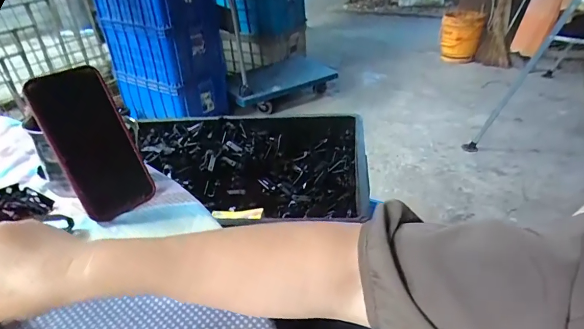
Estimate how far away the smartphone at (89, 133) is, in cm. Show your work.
Opposite edges: (56, 72), (127, 212)
True size across the view ≈ 16.7 cm
Size in the image = √((127 - 56)² + (212 - 72)²) = 157 px
Focal length ≈ 400 px
Distance = focal length × true size / size in the image = 400 × 16.7 / 157 = 42.5 cm
